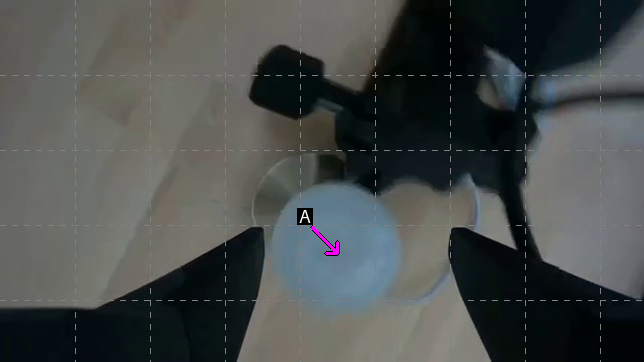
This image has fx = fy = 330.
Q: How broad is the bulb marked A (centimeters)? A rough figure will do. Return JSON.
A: {"estimate_cm": 6}
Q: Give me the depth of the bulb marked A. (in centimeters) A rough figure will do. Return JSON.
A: {"estimate_cm": 14}
